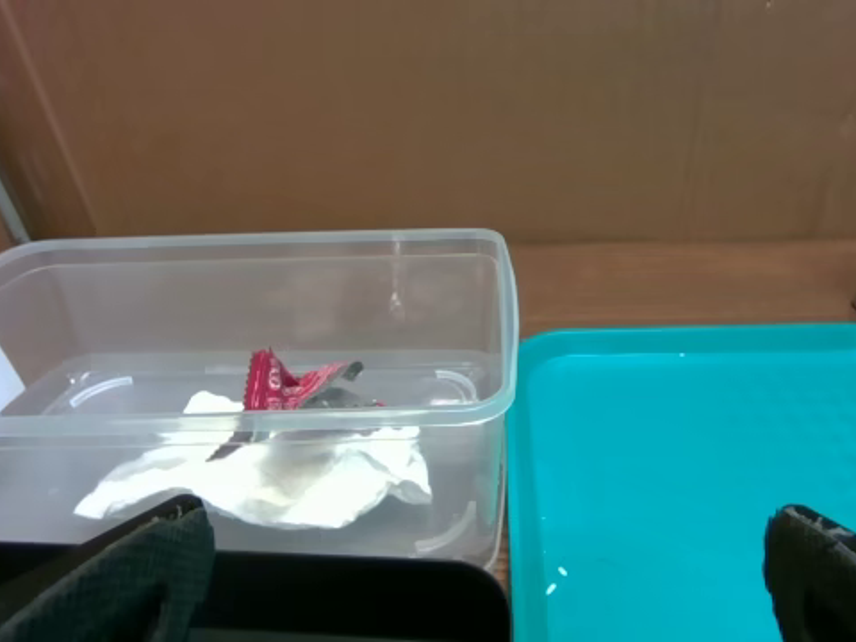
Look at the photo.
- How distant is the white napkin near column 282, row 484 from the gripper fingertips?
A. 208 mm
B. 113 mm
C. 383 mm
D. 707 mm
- A
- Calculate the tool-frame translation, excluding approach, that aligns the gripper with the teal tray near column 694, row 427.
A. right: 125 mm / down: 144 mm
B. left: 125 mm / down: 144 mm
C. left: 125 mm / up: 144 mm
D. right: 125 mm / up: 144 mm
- A
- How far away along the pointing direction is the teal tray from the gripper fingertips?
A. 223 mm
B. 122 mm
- A
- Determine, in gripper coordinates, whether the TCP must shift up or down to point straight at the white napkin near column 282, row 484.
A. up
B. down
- B
